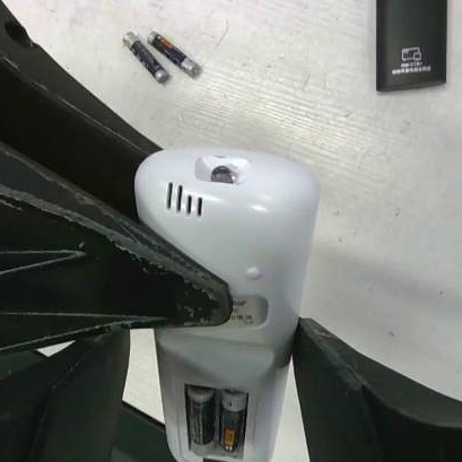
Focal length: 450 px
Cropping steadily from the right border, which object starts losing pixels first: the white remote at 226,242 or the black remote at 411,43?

The black remote.

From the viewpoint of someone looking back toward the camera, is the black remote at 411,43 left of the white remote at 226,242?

Yes.

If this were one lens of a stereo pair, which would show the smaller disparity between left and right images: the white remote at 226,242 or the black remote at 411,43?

The black remote.

